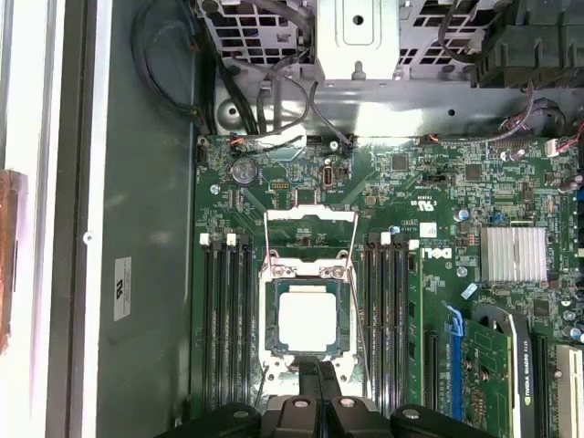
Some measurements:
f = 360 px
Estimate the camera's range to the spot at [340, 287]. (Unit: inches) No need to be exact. 11 inches.
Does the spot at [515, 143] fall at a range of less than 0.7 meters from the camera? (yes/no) yes
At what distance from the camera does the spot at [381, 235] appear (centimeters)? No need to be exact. 27 centimeters or so.
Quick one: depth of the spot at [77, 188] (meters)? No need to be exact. It's about 0.14 meters away.
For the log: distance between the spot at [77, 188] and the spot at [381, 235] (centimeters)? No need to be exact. Best guess: 20 centimeters.
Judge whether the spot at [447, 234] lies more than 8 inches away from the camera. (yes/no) yes
